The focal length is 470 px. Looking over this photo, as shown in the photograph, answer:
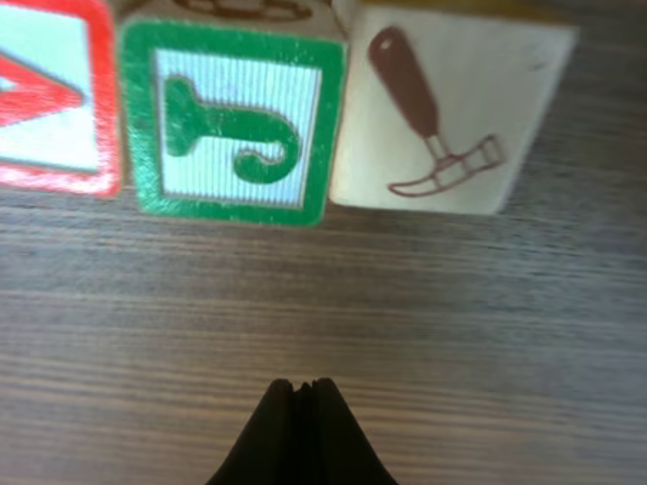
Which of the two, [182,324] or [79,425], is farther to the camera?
[79,425]

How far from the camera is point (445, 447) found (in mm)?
185

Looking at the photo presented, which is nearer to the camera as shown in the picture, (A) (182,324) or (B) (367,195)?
(B) (367,195)

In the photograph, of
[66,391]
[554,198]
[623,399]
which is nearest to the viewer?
[554,198]

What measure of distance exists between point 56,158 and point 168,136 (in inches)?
0.67

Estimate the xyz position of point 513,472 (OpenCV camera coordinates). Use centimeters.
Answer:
(8.1, 9.9, 20.2)

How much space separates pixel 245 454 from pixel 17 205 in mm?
83

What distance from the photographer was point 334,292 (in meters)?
0.129

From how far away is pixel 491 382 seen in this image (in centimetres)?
16.0

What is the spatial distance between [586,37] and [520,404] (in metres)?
0.127

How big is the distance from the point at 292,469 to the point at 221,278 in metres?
0.062

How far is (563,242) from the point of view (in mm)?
124

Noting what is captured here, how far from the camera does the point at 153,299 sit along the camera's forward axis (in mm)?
126

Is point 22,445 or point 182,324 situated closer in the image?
point 182,324

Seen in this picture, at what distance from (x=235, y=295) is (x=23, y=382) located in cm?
8.1

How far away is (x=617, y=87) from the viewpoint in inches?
3.87

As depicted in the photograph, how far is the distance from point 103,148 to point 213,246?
0.053m

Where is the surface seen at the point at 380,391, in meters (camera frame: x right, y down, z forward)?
(0.019, 0.050, 0.159)

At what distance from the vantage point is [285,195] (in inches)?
2.85

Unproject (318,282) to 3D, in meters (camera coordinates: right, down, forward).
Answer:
(-0.002, 0.011, 0.126)

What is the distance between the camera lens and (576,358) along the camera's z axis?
155 mm

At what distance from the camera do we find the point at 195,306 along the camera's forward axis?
129 mm

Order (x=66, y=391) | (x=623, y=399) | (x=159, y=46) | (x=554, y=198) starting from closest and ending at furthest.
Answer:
(x=159, y=46), (x=554, y=198), (x=66, y=391), (x=623, y=399)
